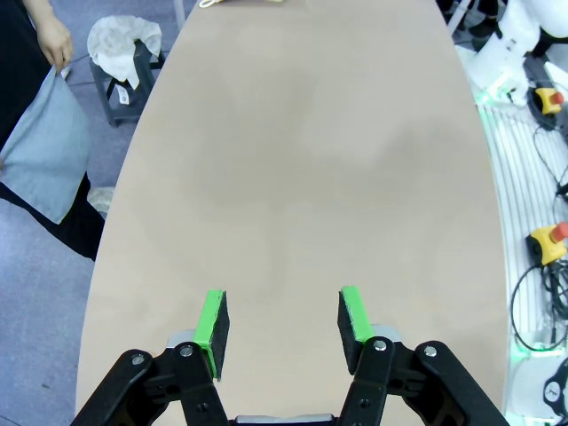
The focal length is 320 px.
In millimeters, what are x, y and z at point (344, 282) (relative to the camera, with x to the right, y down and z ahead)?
(79, 80, 397)

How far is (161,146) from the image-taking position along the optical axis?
1.470ft

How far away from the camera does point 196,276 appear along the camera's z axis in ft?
1.267

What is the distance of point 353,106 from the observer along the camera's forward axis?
49.8cm

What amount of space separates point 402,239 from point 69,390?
1441 millimetres

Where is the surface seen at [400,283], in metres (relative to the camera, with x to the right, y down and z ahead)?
(0.157, 0.085, 0.401)

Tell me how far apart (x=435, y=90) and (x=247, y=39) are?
372 mm

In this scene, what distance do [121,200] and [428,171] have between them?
461 mm

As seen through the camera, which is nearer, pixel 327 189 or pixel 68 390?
pixel 327 189

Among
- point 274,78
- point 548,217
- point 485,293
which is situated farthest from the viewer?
point 548,217

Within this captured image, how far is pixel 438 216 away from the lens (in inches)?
17.30

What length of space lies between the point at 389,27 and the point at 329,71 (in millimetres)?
235

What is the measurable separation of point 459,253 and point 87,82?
2069 millimetres

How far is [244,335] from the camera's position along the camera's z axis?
366 millimetres

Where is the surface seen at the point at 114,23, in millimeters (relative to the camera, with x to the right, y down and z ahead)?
(-728, -846, 1070)

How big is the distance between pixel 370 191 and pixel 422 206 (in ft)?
0.272

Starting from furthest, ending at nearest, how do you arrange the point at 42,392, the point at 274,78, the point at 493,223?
1. the point at 42,392
2. the point at 274,78
3. the point at 493,223

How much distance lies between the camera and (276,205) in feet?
1.401

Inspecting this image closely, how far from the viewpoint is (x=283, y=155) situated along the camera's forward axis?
0.454m

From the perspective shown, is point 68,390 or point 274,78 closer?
point 274,78

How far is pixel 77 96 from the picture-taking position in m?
1.548

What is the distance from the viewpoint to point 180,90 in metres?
0.488

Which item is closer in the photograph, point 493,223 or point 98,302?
point 98,302
